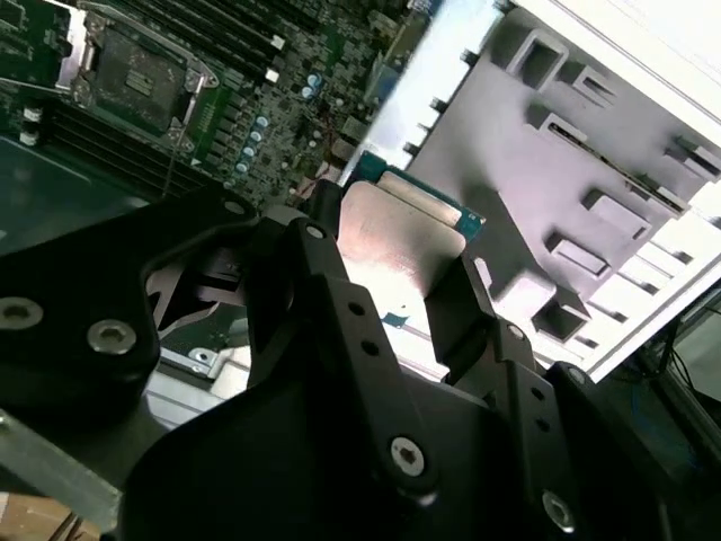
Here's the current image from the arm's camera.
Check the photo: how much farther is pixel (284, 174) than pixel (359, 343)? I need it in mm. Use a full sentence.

The camera's distance to pixel (284, 174) is greater than its distance to pixel (359, 343) by 282 mm.

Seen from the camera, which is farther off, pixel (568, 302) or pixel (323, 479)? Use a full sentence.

Of the pair pixel (568, 302) and pixel (323, 479), the one farther out is pixel (568, 302).

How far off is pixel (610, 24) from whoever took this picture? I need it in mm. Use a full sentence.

Pixel (610, 24) is at a depth of 311 mm.

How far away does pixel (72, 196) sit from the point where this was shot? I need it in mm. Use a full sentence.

The camera is separated from pixel (72, 196) by 339 mm.

